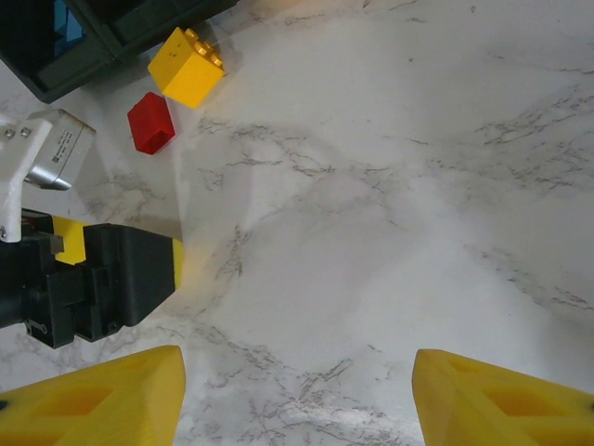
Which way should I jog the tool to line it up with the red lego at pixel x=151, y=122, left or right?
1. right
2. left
2
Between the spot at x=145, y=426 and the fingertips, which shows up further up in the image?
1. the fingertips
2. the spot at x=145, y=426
1
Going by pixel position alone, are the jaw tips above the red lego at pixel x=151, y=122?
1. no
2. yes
1
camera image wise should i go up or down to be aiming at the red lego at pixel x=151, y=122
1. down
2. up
2
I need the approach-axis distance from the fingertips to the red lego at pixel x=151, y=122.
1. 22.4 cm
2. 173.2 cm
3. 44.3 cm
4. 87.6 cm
1
